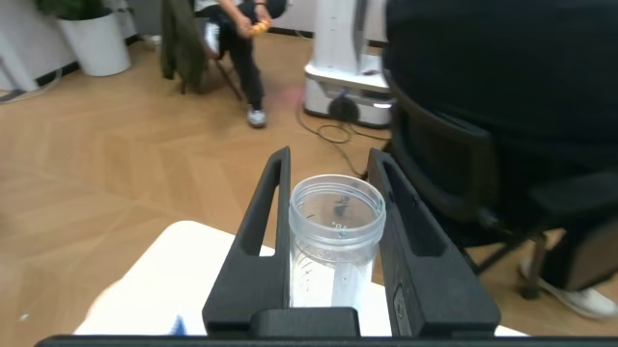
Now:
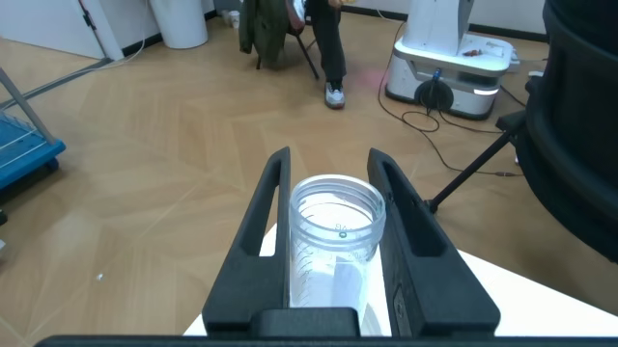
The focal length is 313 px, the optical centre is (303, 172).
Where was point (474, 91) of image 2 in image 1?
[374, 105]
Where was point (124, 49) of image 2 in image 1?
[37, 79]
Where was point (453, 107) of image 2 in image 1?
[361, 119]
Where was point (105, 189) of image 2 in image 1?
[26, 228]
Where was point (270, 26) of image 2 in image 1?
[190, 54]
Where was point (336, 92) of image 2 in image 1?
[257, 112]
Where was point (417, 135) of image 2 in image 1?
[331, 147]
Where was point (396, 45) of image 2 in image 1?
[306, 68]
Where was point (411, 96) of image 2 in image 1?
[325, 112]
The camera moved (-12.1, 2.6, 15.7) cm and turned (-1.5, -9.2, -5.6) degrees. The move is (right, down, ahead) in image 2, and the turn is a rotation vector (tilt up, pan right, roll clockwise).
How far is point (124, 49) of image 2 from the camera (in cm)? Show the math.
Same point in image 1: (37, 79)
Lens distortion: small
Corrected for the turn = (37, 79) rotated by (1.5, 9.2, 5.6) degrees = (121, 60)
Disparity in y = 60 − 49 = 11 px
Pixels from centre = 60 − 172 = -112 px
Depth = (focal length × move down − pixels from centre × move ahead) ÷ disparity = (313 × 2.6 − (-112) × 15.7) ÷ 11 = (813.8 − (-1758.4)) ÷ 11 = 2572.2 ÷ 11 = 233.8 cm
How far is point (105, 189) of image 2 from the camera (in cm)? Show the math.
Same point in image 1: (26, 228)
Lens distortion: small
Corrected for the turn = (26, 228) rotated by (1.5, 9.2, 5.6) degrees = (103, 192)
Disparity in y = 192 − 189 = 3 px, too small to triangulate
Depth by eye ≈ 135.4 cm
